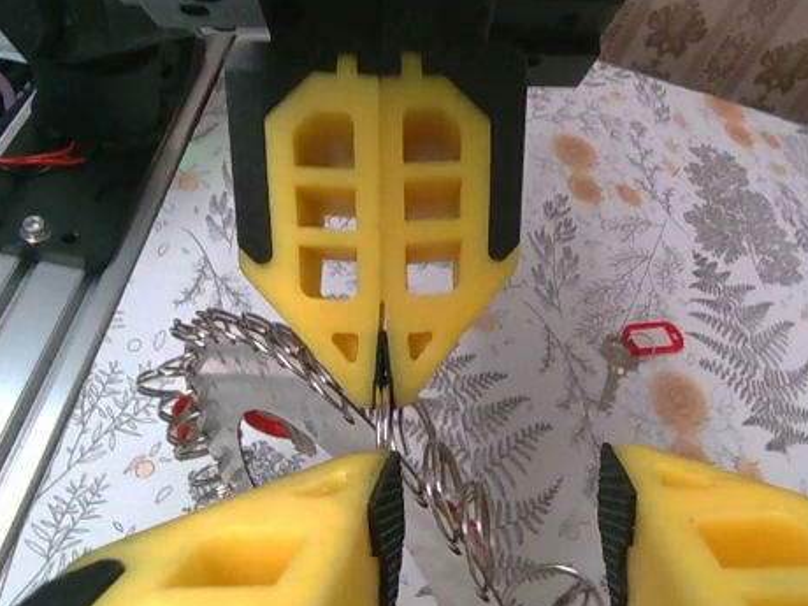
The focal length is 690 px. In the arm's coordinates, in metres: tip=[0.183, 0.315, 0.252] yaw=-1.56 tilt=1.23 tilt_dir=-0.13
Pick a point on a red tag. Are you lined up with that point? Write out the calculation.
Red tag: pixel (647, 338)
Spot straight below the gripper: below the picture
Gap right in the picture ≈ 0.192 m
Gap up in the picture ≈ 0.209 m
Picture right, in the arm's axes = (cos(yaw), sin(yaw)) = (cos(-1.56), sin(-1.56)) = (0.011, -1.000)
Picture up, in the arm's axes = (-sin(yaw), cos(yaw)) = (1.000, 0.011)
Move = gap right * picture right + gap up * picture up = 0.192 * (0.011, -1.000) + 0.209 * (1.000, 0.011) = (0.211, -0.190) m
New position = tip + move = (0.183, 0.315) + (0.211, -0.190) = (0.394, 0.125) m
Length of the move = sqrt(0.211^2 + (-0.190)^2) = 0.284 m
Lined up (within 0.02 m)? 0.284 >= 0.02, so no
